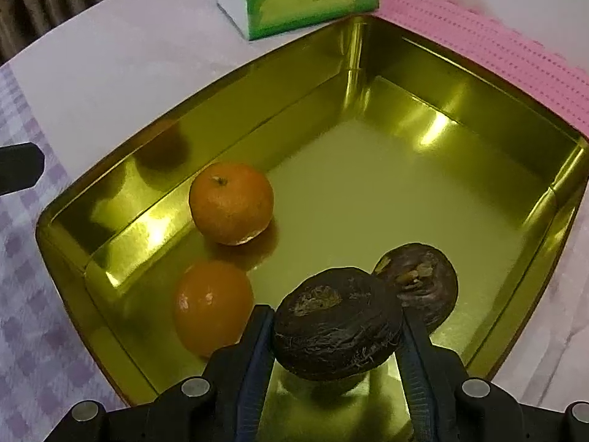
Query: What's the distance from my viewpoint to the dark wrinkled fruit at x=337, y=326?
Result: Approximately 3.9 in.
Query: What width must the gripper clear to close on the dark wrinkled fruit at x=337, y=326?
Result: Approximately 1.4 in.
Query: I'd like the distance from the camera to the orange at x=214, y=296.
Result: Approximately 5.5 in.
